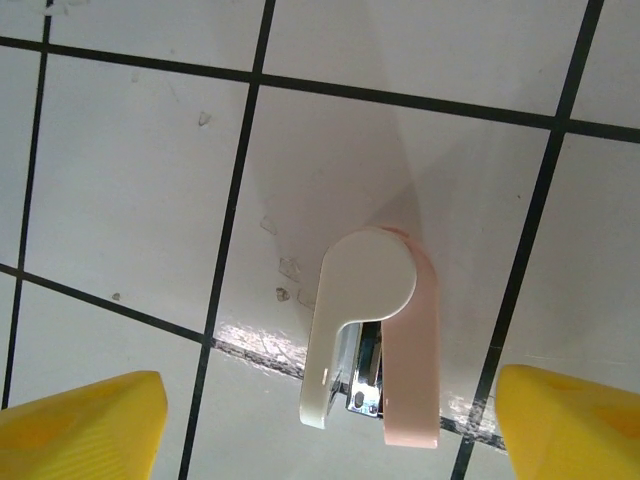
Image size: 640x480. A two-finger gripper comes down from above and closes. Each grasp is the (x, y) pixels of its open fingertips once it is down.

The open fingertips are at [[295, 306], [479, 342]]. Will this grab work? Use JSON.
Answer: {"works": true}

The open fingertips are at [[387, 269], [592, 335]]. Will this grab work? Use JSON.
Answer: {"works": false, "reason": "finger_hits_object"}

